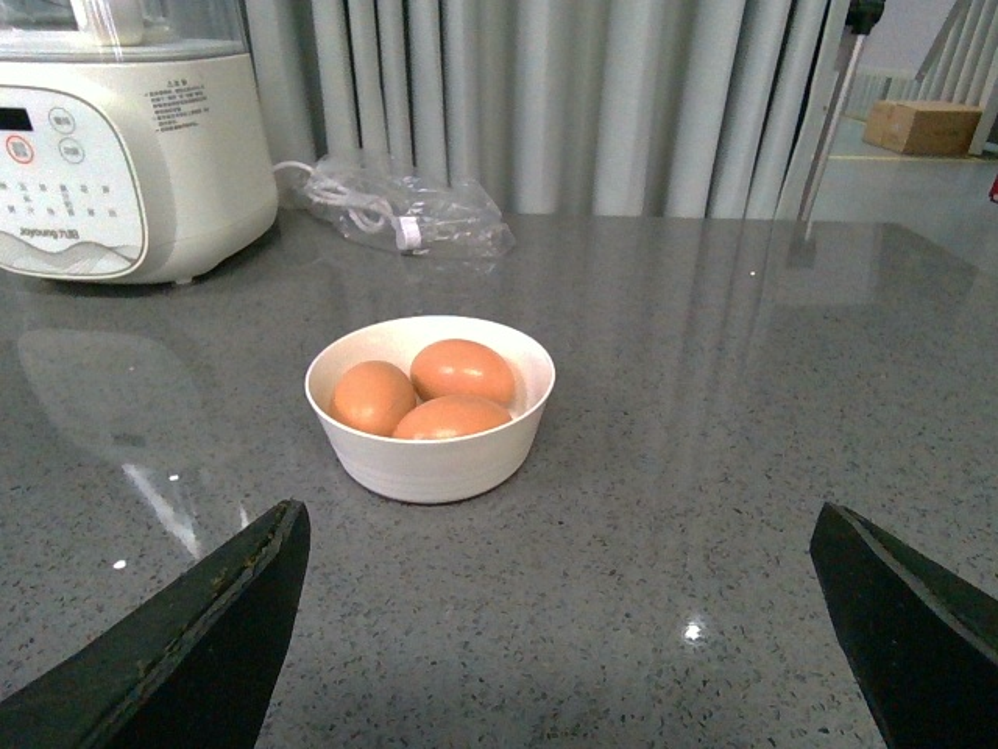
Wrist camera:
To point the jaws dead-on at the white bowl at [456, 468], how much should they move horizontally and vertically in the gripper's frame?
Left 0.027 m; down 0.093 m.
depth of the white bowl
0.261 m.
